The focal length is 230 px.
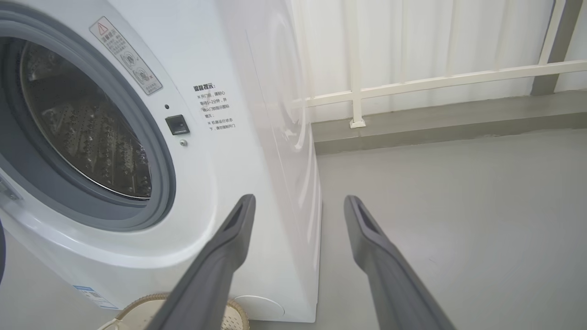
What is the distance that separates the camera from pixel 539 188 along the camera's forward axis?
2.149 ft

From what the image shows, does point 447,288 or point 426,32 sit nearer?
point 447,288

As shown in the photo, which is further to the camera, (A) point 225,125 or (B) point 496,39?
(B) point 496,39

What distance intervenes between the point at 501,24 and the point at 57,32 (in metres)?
1.334

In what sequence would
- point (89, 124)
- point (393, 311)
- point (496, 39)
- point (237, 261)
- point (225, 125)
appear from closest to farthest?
point (393, 311) < point (237, 261) < point (225, 125) < point (89, 124) < point (496, 39)

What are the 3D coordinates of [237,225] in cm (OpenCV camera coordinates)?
(-2.1, 1.6, 8.5)

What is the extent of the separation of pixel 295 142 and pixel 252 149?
0.191 m

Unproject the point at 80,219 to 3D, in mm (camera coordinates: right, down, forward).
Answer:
(-381, 66, 394)

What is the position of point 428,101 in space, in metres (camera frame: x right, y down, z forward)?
(0.717, -0.429, 1.176)

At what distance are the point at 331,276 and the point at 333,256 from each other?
6.2 cm

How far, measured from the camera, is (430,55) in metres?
0.970

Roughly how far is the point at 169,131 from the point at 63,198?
11.98 inches

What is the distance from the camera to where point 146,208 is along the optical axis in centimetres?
34.9

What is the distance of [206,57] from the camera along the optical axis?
7.80 inches

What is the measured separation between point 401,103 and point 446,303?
3.409 ft

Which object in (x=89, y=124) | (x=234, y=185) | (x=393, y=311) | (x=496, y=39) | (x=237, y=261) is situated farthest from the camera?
(x=496, y=39)

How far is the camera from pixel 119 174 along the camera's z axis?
601mm

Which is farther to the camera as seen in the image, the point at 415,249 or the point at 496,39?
the point at 496,39

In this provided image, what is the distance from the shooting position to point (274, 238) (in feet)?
1.052

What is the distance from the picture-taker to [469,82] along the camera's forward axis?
95.9 centimetres

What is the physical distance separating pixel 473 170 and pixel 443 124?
283 mm

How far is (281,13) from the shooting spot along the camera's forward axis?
1.295 feet

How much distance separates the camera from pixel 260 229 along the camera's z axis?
1.029 feet
